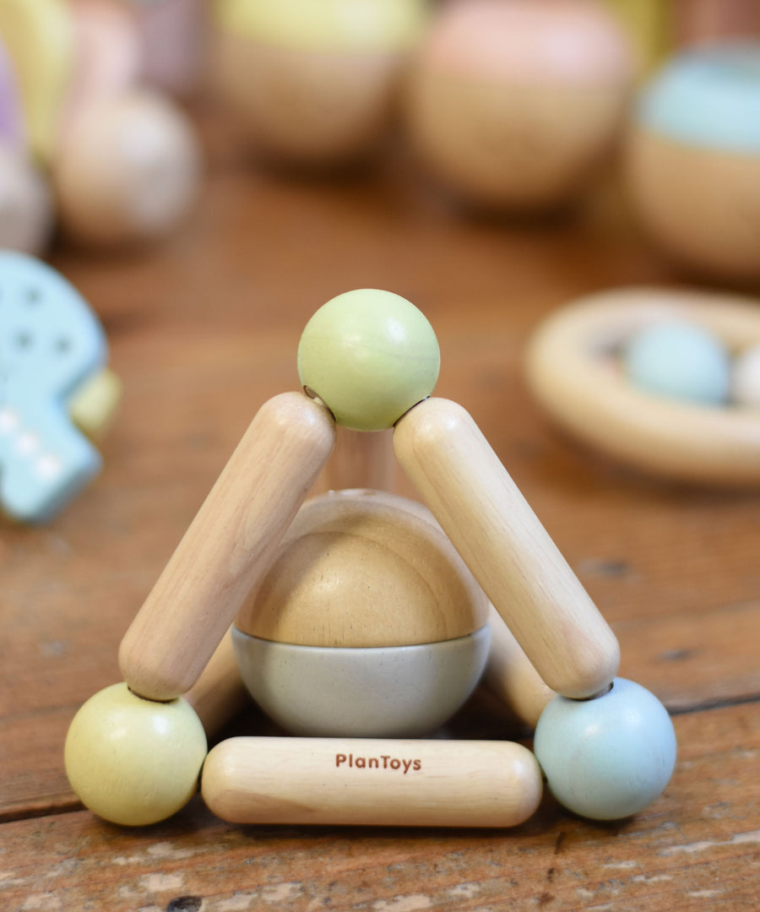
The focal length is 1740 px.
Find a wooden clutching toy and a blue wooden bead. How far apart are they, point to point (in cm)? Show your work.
Wooden clutching toy: pixel (317, 613), depth ≈ 30.9 cm
Blue wooden bead: pixel (607, 751), depth ≈ 30.2 cm
Gap in the image plane ≈ 5.6 cm
Depth gap = 30.9 - 30.2 = 0.7 cm
Total distance = √(gap in the image plane² + depth gap²) = √(5.6² + 0.7²) = 5.6 cm
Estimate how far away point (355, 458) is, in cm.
33.9
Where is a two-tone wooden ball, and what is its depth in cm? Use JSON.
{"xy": [364, 621], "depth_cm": 30.8}
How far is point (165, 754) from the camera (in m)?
0.30
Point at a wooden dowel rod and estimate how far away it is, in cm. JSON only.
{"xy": [371, 782], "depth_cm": 30.3}
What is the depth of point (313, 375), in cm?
30.2
